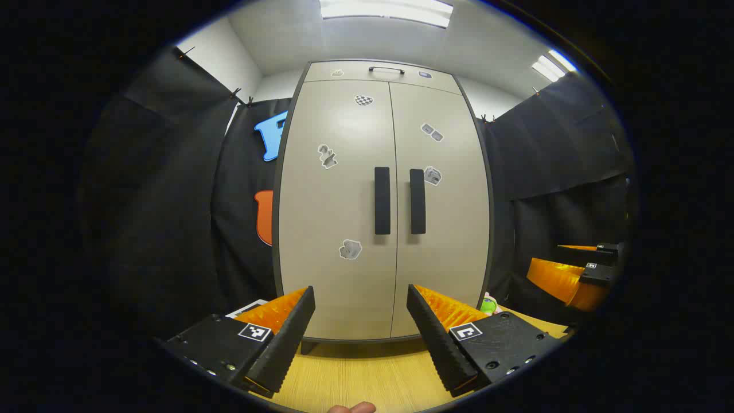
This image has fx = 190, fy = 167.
[request] Estimate, in the real 3D scene, the distance from pixel [322, 118] to pixel [488, 102]. Use a full sentence.
[reply] The distance separating pixel [322, 118] and pixel [488, 102] is roughly 61.8 inches.
[request] Which is further off, pixel [289, 232] or pixel [488, 102]? Use a full sentence.
[reply] Between pixel [488, 102] and pixel [289, 232], the one that lies farther from the camera is pixel [488, 102].
[request] From where this photo was taken, how far away is pixel [456, 151]? Use a full sentence.
[reply] Relative to the camera, pixel [456, 151] sits at a depth of 15.2 inches.
[request] Estimate depth: pixel [322, 118]. Use a full sentence.
[reply] Seen from the camera, pixel [322, 118] lies at a depth of 14.5 inches.
[request] At what distance from the camera does pixel [356, 84] appear? Use a full sentence.
[reply] The camera sees pixel [356, 84] at a depth of 15.4 inches.
[request] Tell me the distance from the viewpoint to pixel [348, 312]. Use a full sentence.
[reply] Seen from the camera, pixel [348, 312] lies at a depth of 13.4 inches.
